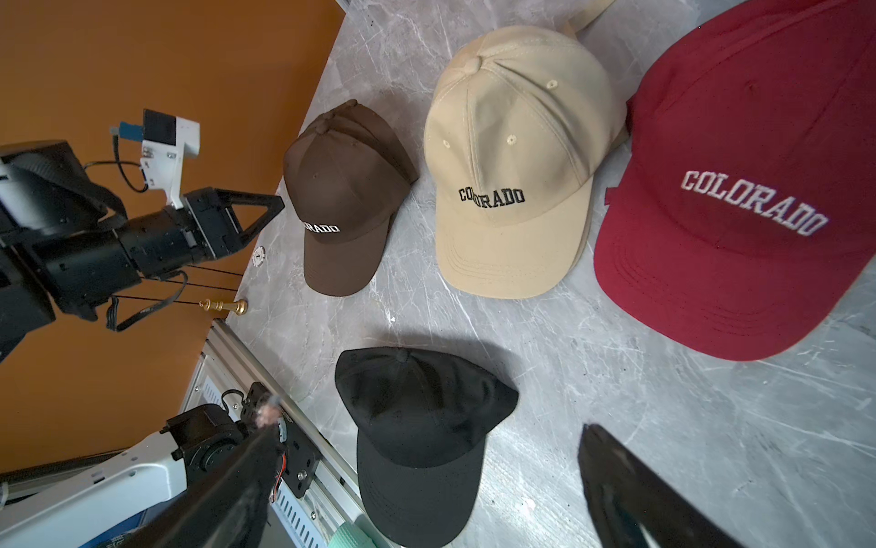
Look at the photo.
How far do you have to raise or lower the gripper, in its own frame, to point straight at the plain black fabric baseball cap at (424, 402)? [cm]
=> 16.2 centimeters down
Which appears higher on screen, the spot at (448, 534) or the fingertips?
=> the fingertips
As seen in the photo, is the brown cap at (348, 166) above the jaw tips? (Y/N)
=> Y
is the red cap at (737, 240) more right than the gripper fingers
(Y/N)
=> Y
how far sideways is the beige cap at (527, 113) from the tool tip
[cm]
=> 8.5 centimeters right
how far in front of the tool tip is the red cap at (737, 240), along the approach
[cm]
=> ~14.5 centimeters
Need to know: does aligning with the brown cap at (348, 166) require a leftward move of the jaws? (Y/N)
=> Y
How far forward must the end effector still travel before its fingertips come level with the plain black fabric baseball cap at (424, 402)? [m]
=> ~0.156 meters
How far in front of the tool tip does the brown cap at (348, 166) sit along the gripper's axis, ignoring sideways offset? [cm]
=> ~32.4 centimeters
